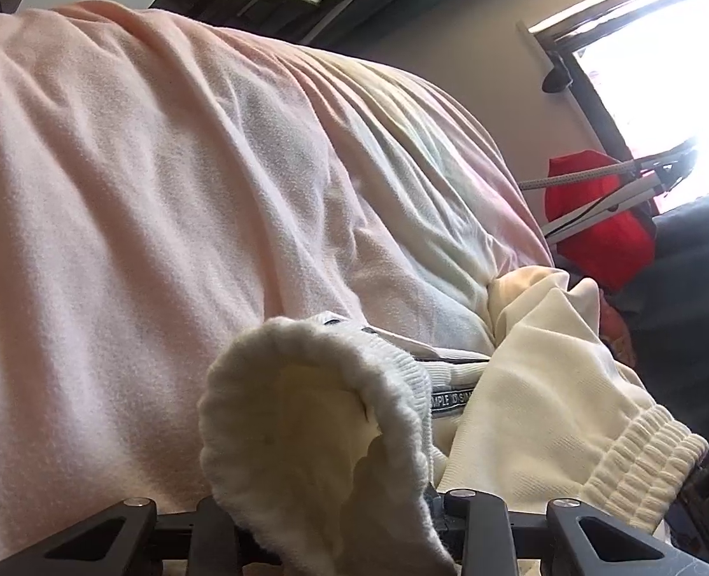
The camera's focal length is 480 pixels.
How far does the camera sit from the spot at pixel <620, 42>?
151.1 cm

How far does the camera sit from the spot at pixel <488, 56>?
162.3 cm

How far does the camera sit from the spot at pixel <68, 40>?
15.8 cm

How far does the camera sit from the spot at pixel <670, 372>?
145.0 cm

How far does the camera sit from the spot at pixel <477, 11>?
159.9 cm

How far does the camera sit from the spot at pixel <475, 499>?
9.0 cm

